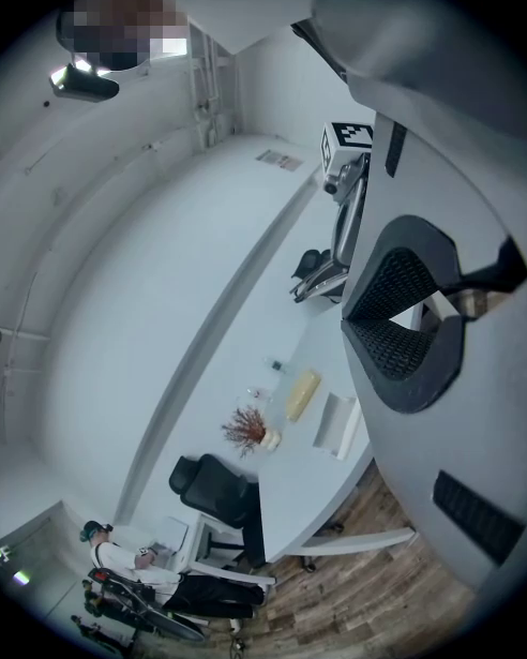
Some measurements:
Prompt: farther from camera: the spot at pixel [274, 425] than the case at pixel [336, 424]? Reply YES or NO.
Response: YES.

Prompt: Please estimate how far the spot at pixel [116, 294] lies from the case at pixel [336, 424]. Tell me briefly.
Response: Close to 1732 mm.

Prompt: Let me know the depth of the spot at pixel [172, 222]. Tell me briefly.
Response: It's roughly 1242 mm from the lens.

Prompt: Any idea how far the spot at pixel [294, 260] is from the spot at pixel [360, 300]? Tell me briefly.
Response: It comes to 1508 mm.

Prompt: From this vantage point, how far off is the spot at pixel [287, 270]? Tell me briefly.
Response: Depth: 1414 mm.

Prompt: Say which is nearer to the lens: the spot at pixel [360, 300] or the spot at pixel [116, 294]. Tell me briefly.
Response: The nearer one is the spot at pixel [360, 300].

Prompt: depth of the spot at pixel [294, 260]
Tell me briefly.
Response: I'd say 1436 mm.

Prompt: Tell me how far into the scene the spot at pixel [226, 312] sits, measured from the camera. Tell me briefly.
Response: Roughly 1311 mm.

